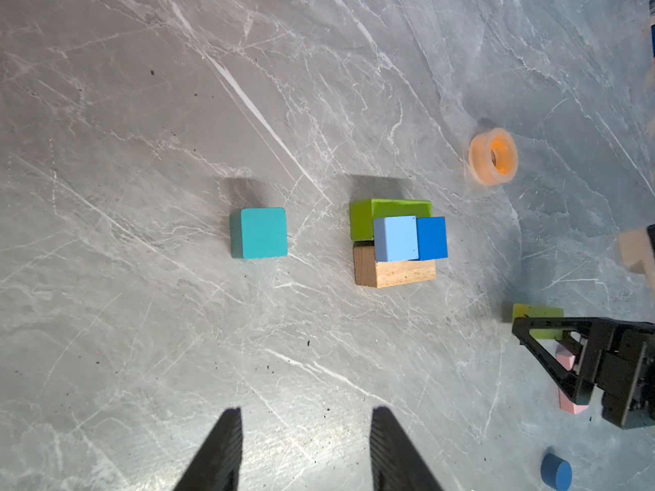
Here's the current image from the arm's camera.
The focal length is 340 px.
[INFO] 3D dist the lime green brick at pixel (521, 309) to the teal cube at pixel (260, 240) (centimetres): 28.1
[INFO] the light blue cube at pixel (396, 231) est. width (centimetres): 3.3
